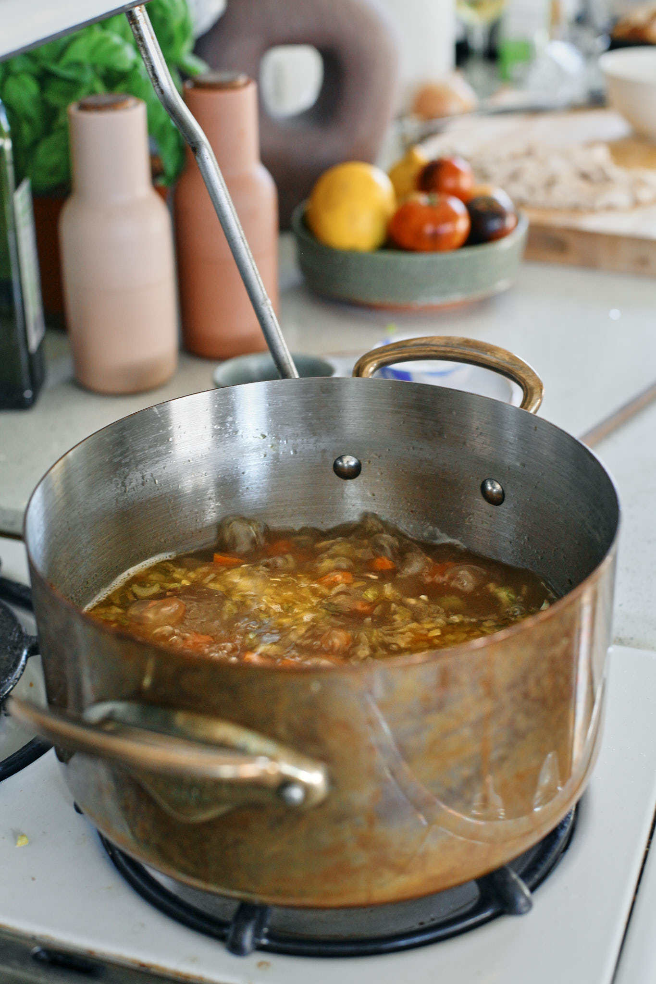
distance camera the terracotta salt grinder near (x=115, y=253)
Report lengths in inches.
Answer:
46.1 inches
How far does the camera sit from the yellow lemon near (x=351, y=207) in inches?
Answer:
52.1 inches
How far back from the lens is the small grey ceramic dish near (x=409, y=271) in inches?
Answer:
51.5 inches
